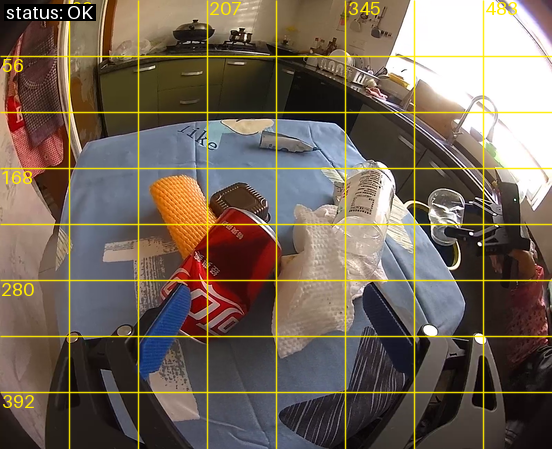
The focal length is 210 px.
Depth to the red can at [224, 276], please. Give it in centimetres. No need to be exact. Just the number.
16

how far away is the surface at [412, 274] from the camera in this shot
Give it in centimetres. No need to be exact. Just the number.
28

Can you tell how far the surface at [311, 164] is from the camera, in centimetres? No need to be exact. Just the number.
40

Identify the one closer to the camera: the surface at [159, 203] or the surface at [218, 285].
surface at [218, 285]

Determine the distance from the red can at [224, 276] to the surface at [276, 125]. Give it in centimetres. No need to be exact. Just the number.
39

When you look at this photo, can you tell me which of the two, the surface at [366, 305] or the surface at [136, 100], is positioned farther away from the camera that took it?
surface at [136, 100]

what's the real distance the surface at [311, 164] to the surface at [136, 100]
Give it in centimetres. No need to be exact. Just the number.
134

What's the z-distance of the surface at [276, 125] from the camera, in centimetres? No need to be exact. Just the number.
44

